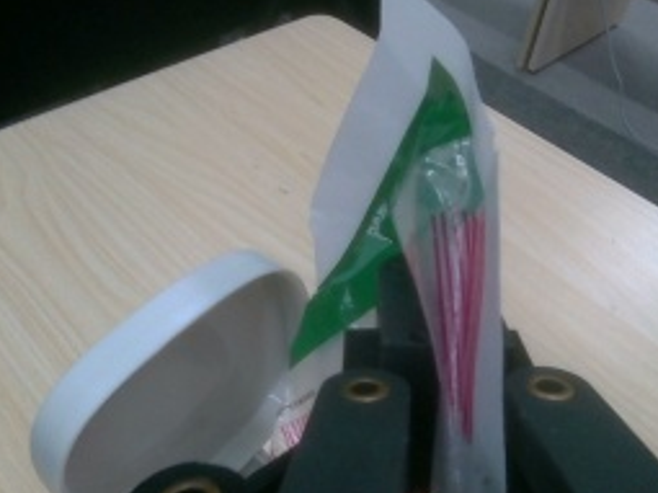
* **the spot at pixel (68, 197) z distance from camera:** 39.0 centimeters
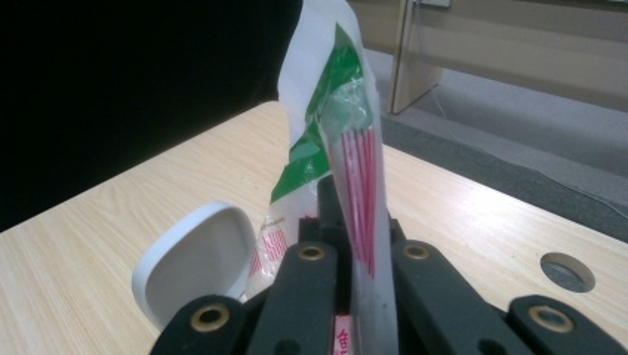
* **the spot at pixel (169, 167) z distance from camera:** 49.3 centimeters
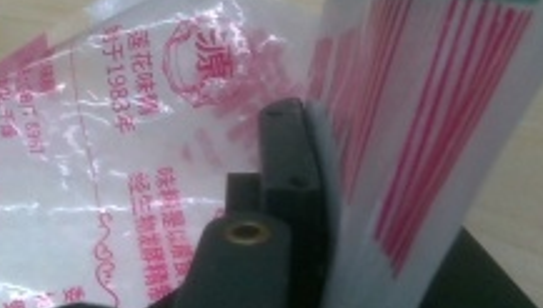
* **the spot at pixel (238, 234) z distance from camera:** 7.3 centimeters
